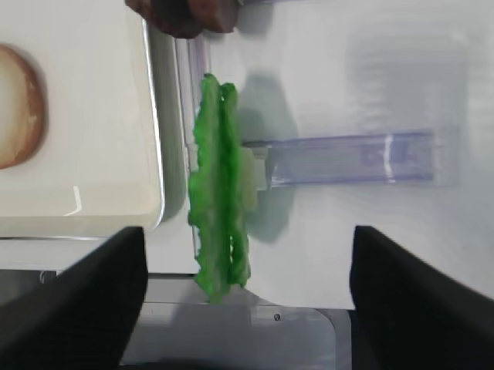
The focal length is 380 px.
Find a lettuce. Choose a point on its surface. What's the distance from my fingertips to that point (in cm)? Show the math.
Where the fingertips would meet: at (247, 250), depth ≈ 12.2 cm
Lettuce: at (219, 200), depth ≈ 17.0 cm
Ahead = object depth - fingertip depth = 17.0 - 12.2 = 4.8 cm
Right of the fingertips ≈ -1.3 cm
Down from the fingertips ≈ -1.3 cm
Distance = √(ahead² + right² + down²) = √(4.8² + (-1.3)² + (-1.3)²) = 5.1 cm
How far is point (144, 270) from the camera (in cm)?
11.9
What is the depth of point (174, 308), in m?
0.57
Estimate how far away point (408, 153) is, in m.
0.26
